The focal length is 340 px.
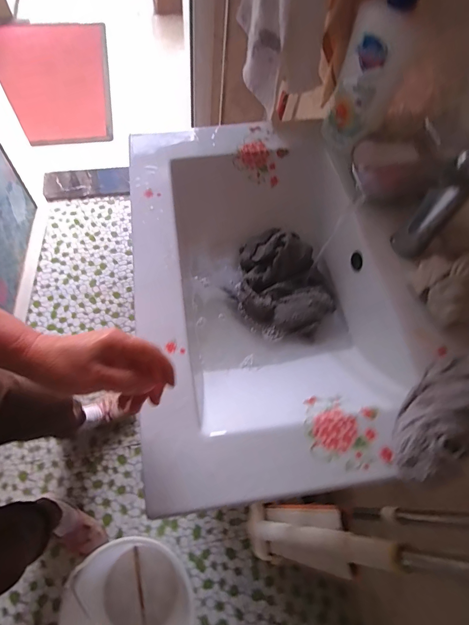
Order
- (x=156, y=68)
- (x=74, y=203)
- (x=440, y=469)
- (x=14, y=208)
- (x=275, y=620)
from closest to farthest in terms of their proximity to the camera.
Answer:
(x=440, y=469)
(x=275, y=620)
(x=14, y=208)
(x=74, y=203)
(x=156, y=68)

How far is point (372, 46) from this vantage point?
47.3 cm

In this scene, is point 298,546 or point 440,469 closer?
point 440,469

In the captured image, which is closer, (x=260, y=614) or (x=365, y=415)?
(x=365, y=415)

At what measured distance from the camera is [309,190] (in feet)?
2.087

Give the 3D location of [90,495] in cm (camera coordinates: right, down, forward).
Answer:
(-45.5, 57.2, 106.9)

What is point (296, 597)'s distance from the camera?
1.013 meters

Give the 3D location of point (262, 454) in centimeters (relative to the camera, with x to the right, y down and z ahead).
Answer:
(3.1, 16.0, 39.6)

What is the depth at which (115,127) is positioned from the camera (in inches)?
71.28

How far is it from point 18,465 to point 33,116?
1.712 m

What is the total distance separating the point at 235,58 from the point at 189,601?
5.191 feet

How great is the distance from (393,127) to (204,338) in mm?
438

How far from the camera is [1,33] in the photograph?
197.6 cm

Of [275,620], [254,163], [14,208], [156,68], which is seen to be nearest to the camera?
[254,163]

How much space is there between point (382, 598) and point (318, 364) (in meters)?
0.837

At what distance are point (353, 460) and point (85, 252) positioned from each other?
4.421ft

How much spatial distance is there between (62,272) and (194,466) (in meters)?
1.239

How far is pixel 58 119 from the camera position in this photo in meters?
1.798

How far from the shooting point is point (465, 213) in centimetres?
47.6

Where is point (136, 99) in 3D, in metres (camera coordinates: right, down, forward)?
(-0.601, -1.302, 2.047)

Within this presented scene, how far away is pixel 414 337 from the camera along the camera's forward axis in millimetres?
489

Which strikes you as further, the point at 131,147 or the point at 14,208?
the point at 14,208

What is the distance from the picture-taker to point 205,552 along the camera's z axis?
3.411 ft
